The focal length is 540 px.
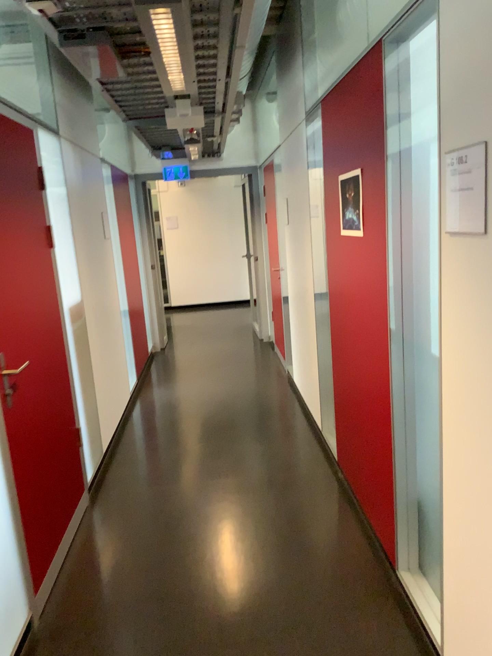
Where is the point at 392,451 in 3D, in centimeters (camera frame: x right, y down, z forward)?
(60, 53, 221)

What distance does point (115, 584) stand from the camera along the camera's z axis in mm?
2416

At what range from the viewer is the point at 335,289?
2814 mm

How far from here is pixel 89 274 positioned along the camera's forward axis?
385cm

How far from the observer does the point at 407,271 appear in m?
2.04

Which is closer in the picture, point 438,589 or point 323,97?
point 438,589

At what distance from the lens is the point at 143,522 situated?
294cm

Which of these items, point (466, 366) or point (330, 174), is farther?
point (330, 174)

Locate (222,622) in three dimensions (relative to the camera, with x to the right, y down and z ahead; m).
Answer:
(-0.09, 1.20, 2.17)

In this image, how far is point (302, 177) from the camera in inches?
158

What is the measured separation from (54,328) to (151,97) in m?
1.48

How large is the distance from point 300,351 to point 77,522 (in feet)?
7.11

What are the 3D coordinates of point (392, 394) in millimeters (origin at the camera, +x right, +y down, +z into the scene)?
(580, 291, 2146)

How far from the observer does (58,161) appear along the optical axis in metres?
3.27

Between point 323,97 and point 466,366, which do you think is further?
point 323,97

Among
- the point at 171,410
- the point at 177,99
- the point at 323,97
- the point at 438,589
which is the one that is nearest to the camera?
the point at 438,589

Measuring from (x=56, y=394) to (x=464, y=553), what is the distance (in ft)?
6.66

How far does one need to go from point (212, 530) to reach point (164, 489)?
1.90 ft

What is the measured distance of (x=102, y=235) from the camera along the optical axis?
4.22 meters

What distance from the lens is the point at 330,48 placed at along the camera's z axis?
11.1 ft

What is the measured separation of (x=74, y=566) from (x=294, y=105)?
3.19 meters

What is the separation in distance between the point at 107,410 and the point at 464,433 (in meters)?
2.93

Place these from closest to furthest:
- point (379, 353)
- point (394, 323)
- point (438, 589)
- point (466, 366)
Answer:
point (466, 366) < point (438, 589) < point (394, 323) < point (379, 353)
